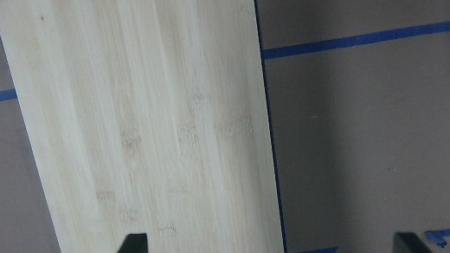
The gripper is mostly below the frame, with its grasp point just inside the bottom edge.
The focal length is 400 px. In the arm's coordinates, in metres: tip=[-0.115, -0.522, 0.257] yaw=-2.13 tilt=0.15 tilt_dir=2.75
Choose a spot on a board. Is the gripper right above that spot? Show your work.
Board: at (136, 72)
Spot straight below the gripper: (242, 95)
Offset right in the image ≈ -0.104 m
Offset up in the image ≈ 0.025 m
Image right, in the arm's axes = (cos(yaw), sin(yaw)) = (cos(-2.13), sin(-2.13)) = (-0.531, -0.848)
Image up, in the arm's axes = (-sin(yaw), cos(yaw)) = (0.848, -0.531)
Move = offset right · image right + offset up · image up = -0.104 · (-0.531, -0.848) + 0.025 · (0.848, -0.531) = (0.076, 0.075) m
Goal = tip + move = (-0.115, -0.522) + (0.076, 0.075) = (-0.039, -0.447) m
Length of the move = √(0.076² + 0.075²) = 0.107 m
Lined up (within 0.02 m)? 0.107 ≥ 0.02, so no
